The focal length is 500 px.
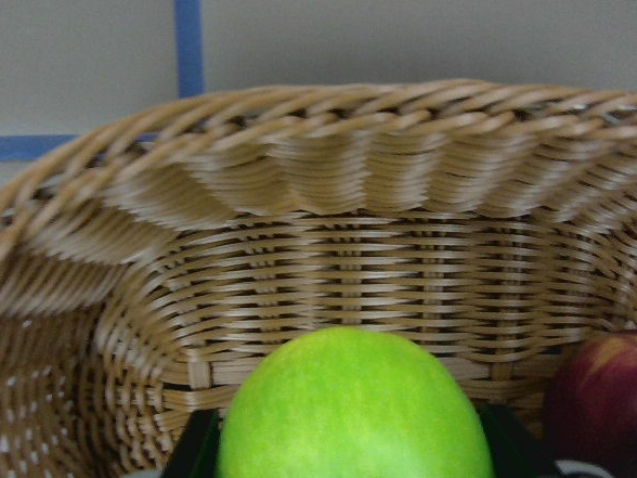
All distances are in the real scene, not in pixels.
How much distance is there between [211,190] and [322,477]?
9.6cm

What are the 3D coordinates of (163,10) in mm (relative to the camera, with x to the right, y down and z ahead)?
(-58, -85, 187)

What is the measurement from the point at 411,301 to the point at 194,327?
0.295ft

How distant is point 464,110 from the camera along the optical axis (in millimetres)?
143

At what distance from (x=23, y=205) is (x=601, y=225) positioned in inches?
8.36

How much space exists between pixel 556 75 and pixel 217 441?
18.9 cm

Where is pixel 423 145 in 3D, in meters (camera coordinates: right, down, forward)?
(0.032, -0.028, 0.154)

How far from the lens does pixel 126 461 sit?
8.27 inches

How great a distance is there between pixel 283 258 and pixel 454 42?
109mm

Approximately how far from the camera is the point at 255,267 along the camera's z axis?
20.1 centimetres

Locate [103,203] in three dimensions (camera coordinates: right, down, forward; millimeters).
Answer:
(-64, -11, 150)

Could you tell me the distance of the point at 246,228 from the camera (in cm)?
19.8

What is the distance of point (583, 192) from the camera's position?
0.188 metres

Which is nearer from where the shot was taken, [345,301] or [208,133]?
[208,133]

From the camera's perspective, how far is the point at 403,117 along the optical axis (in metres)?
0.140

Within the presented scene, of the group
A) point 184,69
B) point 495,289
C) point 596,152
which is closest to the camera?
point 596,152

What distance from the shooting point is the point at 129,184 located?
0.471ft

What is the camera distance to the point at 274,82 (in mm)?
197

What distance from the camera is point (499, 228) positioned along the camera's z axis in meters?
0.211

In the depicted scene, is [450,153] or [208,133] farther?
[450,153]

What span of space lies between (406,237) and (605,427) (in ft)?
0.312

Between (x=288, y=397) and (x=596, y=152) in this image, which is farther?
(x=596, y=152)

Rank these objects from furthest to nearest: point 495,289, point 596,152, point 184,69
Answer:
point 495,289 → point 184,69 → point 596,152
